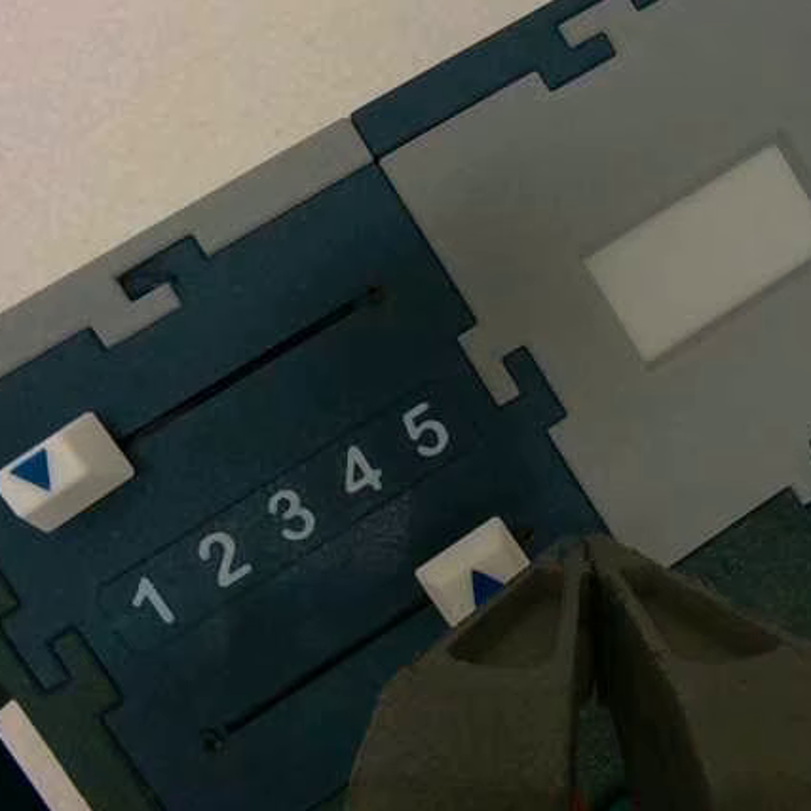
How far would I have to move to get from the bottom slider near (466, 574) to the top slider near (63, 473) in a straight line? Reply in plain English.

The top slider near (63, 473) lies at a distance from the bottom slider near (466, 574) of about 6.9 cm.

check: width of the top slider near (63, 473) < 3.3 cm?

Yep

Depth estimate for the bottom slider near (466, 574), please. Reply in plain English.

From the lens, the bottom slider near (466, 574) is about 14.7 cm away.

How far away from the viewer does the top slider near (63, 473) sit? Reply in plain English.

The distance from the camera to the top slider near (63, 473) is 13.5 cm.

